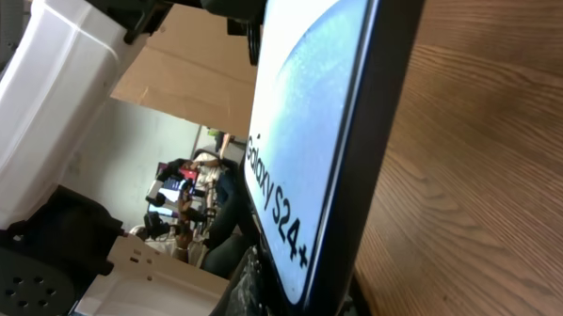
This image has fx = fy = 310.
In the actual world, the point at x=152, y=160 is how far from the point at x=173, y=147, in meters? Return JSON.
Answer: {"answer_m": 0.313}
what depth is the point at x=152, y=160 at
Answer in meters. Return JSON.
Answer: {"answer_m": 3.778}
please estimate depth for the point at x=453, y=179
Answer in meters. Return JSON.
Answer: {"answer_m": 0.372}
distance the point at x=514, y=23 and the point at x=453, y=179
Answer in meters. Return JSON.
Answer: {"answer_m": 0.193}
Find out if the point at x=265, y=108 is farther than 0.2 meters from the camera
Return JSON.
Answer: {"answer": false}
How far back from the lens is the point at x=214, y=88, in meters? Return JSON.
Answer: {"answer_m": 0.821}
